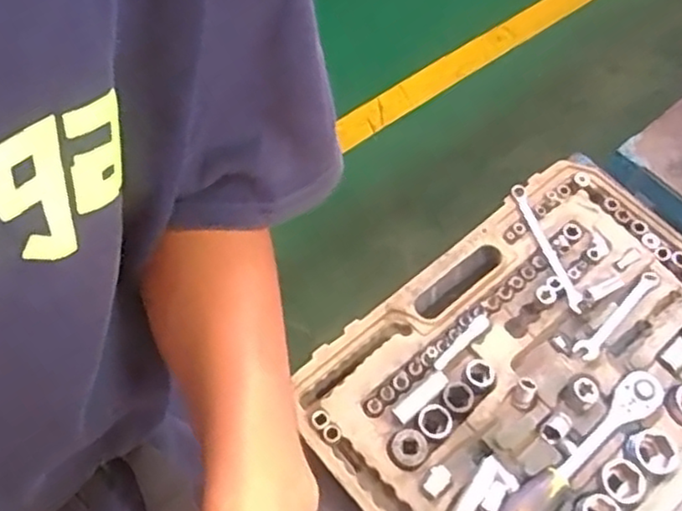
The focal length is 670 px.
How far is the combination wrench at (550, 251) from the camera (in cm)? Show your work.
Edges: (516, 185), (581, 312)
Real size across the view ~ 15.7 cm
Size in pixels = sqrt((581 - 516)**2 + (312 - 185)**2) = 143 px
Distance from the camera = focal length * real size / size in pixels = 670 * 15.7 / 143 = 73.6 cm
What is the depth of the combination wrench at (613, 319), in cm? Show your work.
Edges: (658, 277), (581, 356)
Real size across the view ~ 11.7 cm
Size in pixels = sqrt((658 - 581)**2 + (356 - 277)**2) = 110 px
Distance from the camera = focal length * real size / size in pixels = 670 * 11.7 / 110 = 71.3 cm
